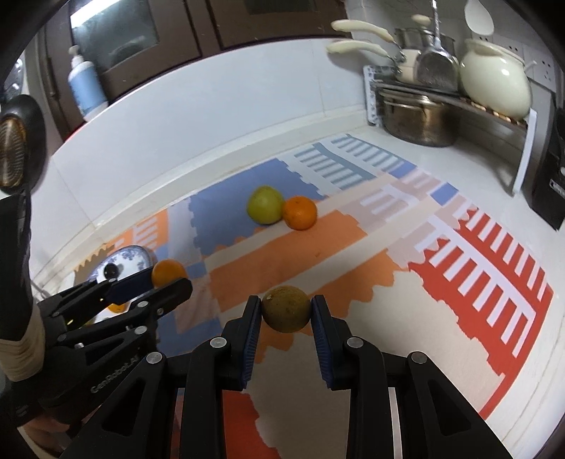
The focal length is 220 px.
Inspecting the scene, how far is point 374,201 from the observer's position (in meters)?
0.270

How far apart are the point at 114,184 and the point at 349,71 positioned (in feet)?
1.878

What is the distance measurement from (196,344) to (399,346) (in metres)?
0.182

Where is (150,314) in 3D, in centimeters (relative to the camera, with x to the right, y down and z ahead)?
(-8.0, 4.2, 10.6)

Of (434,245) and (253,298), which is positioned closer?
(253,298)

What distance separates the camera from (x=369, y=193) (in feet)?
0.931

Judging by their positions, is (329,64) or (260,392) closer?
(260,392)

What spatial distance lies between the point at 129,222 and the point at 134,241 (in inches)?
2.88

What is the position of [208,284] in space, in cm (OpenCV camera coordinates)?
(-8.7, 4.6, 23.1)

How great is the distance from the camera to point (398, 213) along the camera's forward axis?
0.244 metres

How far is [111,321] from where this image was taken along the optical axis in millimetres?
84

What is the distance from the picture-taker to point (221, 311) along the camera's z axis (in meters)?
0.203

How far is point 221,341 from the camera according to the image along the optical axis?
7.4 cm

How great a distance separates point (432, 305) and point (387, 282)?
0.165 feet

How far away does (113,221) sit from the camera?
1.147ft

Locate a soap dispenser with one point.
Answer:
[85,88]

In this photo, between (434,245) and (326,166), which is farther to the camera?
(326,166)

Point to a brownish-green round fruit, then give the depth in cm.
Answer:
(285, 309), 10.5 cm

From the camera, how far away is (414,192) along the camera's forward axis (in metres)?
0.264
